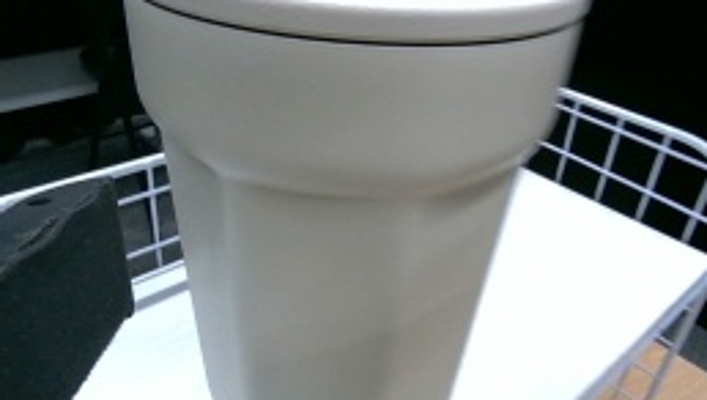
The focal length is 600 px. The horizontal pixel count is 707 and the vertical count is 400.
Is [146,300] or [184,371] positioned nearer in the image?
[184,371]

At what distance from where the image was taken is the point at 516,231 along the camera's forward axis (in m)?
0.29

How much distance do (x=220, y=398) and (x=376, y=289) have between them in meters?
0.07

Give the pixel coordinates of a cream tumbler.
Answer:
(346, 195)

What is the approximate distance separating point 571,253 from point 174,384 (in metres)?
0.18

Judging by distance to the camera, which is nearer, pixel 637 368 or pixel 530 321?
pixel 530 321

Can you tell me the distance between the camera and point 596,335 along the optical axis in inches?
8.89

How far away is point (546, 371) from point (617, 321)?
46 millimetres

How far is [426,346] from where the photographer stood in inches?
5.51

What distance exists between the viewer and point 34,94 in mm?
1713

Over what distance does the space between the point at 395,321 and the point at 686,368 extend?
46.4 cm

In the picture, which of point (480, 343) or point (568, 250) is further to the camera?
point (568, 250)

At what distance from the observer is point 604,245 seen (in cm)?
28.0

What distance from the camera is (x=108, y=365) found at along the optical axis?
21.1cm

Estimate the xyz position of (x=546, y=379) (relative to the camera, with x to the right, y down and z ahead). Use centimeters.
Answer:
(6.8, 6.3, 20.6)

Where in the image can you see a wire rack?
(650, 157)

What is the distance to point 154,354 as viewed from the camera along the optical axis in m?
0.21

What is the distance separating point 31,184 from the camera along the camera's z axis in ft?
5.93

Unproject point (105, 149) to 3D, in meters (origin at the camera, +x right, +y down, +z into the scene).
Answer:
(-0.817, -0.167, 1.988)
